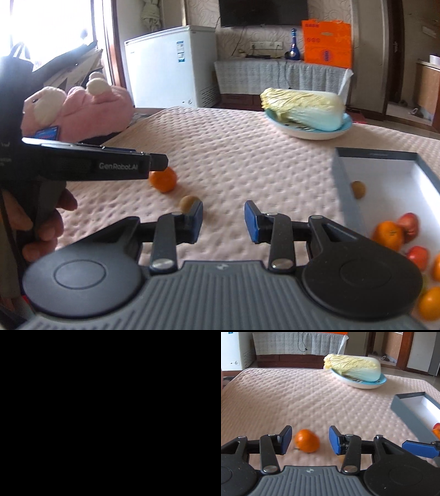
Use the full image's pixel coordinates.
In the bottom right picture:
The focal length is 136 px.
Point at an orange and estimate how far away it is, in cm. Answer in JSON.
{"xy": [306, 440], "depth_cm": 19.3}
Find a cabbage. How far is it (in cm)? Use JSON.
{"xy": [354, 369], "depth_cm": 41.7}
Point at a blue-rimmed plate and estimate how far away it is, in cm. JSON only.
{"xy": [365, 385], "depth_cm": 37.6}
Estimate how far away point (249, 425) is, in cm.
24.6
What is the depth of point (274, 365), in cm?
176.1
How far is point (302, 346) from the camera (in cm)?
163.1
